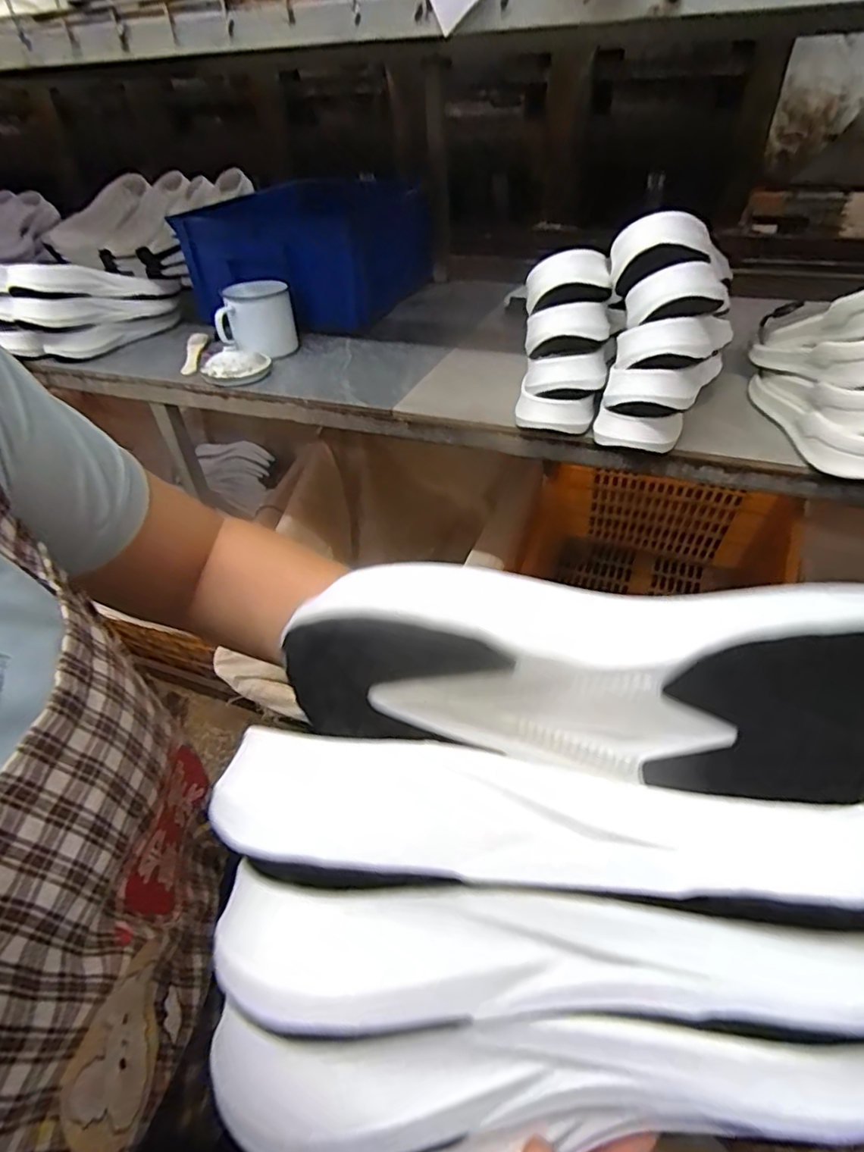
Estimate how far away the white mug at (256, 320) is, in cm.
90.8
